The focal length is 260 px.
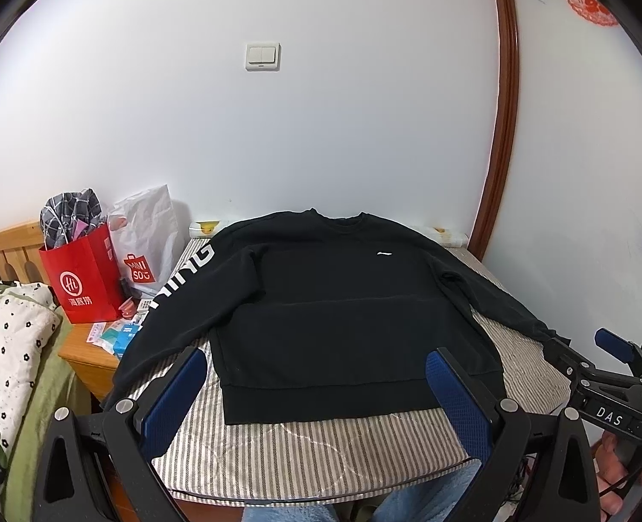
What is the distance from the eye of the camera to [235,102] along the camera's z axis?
0.582m

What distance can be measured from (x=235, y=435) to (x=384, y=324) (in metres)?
0.302

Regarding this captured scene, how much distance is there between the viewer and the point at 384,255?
0.680 m

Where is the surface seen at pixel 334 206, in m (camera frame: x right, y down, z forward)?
(0.040, -0.161, 0.773)

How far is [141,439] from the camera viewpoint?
0.049m

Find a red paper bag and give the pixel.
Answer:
(86, 283)

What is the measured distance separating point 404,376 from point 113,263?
0.782m

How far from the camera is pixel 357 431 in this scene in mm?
286

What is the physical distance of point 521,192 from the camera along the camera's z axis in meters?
0.664

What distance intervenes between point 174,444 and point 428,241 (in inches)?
30.20

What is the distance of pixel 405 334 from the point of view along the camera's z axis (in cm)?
42.5

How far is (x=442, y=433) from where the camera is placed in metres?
0.277

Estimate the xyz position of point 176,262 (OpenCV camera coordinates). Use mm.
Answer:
(-414, 0, 669)

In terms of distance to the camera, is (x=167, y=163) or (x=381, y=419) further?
(x=167, y=163)

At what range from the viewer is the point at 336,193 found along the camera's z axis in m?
0.754

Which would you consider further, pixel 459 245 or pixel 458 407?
pixel 459 245

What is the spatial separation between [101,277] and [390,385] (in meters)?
0.731

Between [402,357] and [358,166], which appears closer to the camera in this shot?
[402,357]
